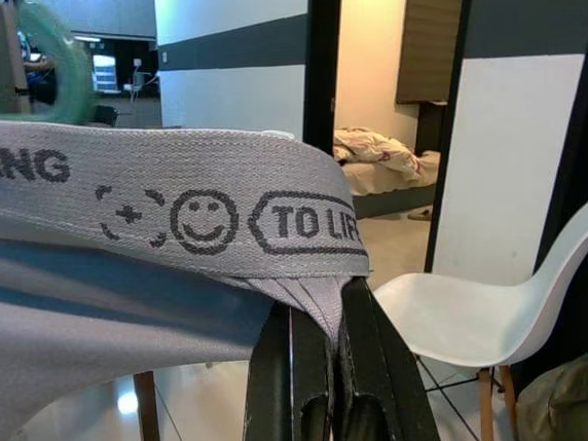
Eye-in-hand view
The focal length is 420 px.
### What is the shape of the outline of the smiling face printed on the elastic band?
The outline of the smiling face is circular.

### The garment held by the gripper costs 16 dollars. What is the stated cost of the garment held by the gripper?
16 dollars

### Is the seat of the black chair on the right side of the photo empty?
The chair is white, not black; its seat appears empty.

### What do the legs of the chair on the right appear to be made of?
Wood

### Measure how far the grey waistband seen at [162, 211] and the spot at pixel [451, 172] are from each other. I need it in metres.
1.124 m

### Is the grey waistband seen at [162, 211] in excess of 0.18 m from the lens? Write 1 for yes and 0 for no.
0

